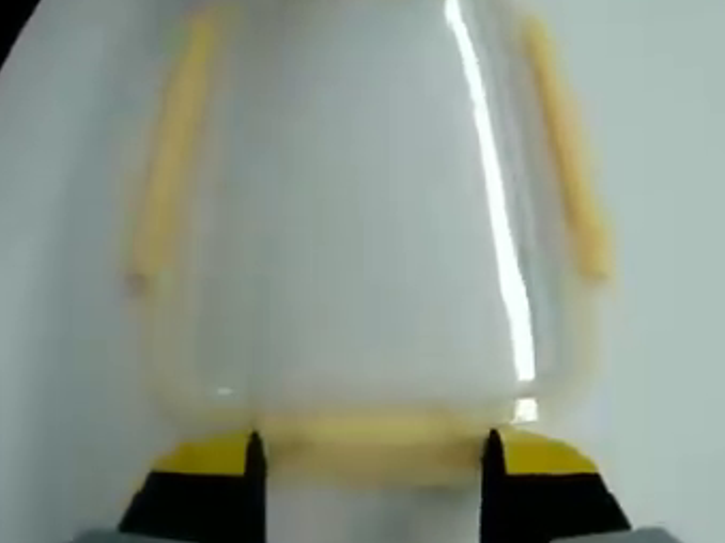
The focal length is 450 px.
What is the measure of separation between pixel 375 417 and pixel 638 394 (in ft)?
0.299

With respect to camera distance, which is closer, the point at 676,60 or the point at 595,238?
the point at 595,238

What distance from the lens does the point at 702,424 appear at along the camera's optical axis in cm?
12.7

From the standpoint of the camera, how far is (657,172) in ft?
0.520

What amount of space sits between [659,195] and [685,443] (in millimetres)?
100

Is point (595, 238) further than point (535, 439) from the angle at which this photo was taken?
Yes

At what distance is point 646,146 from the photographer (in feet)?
0.532

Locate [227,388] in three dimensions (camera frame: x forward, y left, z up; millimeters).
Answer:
(131, 41, -36)

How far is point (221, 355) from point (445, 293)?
0.073m

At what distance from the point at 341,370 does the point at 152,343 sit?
6.3 cm

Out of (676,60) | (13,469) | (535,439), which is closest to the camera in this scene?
(535,439)

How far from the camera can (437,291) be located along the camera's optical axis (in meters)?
0.140

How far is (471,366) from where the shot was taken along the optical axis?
0.133m

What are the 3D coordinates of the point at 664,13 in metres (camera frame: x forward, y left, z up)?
(0.195, -0.184, 0.153)

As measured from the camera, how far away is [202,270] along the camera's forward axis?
5.60 inches

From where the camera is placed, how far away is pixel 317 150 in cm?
15.5

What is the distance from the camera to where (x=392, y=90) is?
0.164 meters

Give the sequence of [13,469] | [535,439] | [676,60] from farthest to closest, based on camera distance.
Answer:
1. [676,60]
2. [13,469]
3. [535,439]

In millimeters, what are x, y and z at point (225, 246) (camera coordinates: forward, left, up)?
(145, 45, 8)

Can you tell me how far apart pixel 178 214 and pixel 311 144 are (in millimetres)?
54

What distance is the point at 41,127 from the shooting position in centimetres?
16.5

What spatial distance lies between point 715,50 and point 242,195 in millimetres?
283

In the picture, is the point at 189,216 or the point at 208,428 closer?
the point at 208,428
